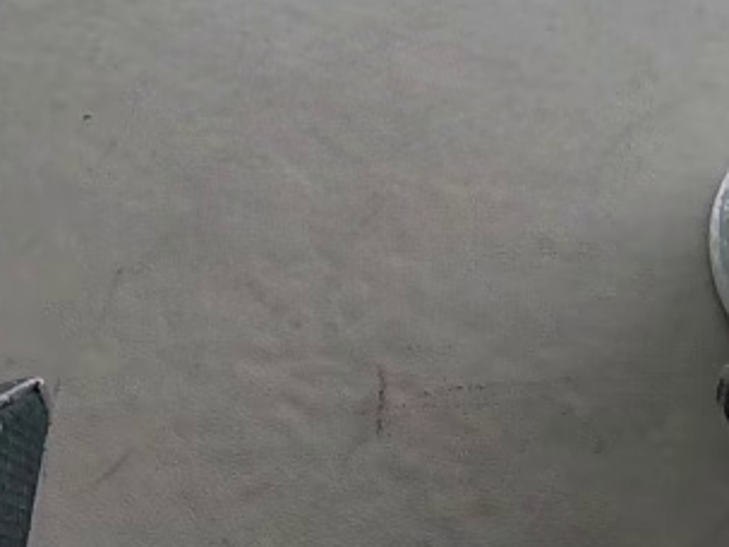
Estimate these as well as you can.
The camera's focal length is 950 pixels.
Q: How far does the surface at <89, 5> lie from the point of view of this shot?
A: I'd say 20.6cm.
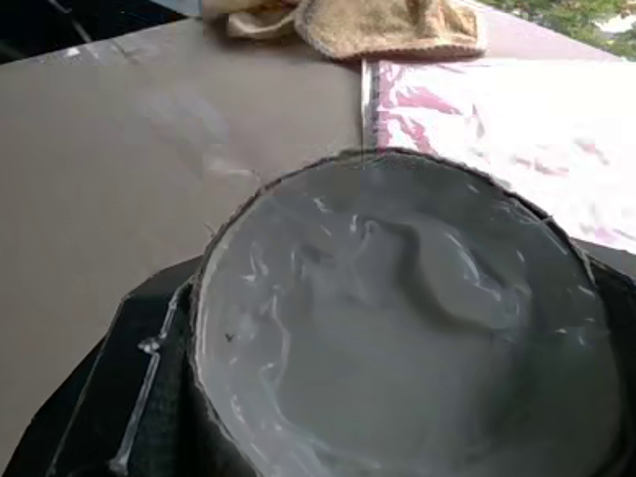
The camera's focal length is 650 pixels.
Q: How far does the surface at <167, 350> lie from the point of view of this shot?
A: I'd say 7.3cm.
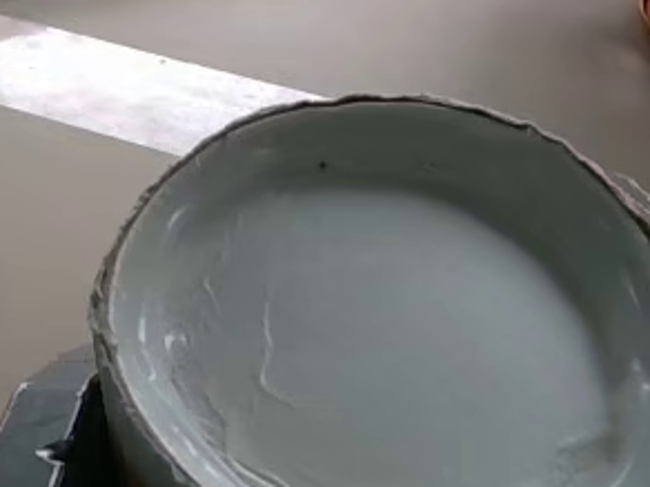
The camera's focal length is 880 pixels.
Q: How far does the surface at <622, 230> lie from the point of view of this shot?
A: I'd say 7.6cm.
